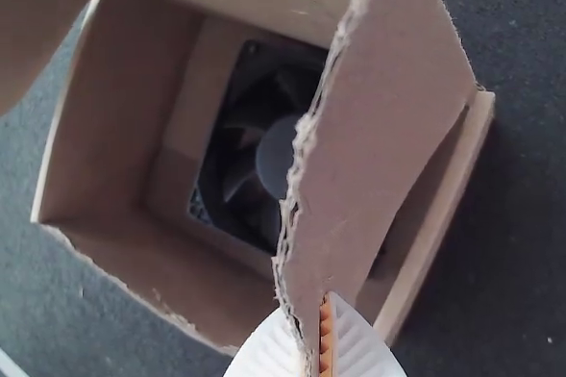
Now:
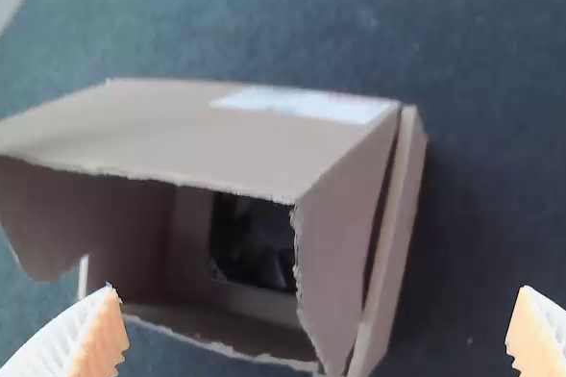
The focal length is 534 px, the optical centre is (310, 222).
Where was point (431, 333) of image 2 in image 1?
[497, 342]
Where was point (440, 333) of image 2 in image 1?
[507, 342]
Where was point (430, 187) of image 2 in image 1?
[497, 166]
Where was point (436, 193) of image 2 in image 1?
[504, 175]
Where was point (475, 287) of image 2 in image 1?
[549, 288]
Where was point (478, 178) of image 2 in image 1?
[554, 156]
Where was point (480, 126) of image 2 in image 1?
[555, 91]
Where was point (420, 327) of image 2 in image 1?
[484, 336]
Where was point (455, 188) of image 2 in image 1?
[526, 168]
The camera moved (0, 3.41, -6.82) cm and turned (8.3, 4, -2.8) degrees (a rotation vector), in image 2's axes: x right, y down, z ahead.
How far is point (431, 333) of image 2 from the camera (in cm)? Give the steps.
Match in image 1: (497, 342)
Lens distortion: too large to triangulate
Depth ≈ 31.5 cm
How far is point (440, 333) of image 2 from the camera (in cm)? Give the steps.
Match in image 1: (507, 342)
Lens distortion: too large to triangulate
Depth ≈ 31.4 cm
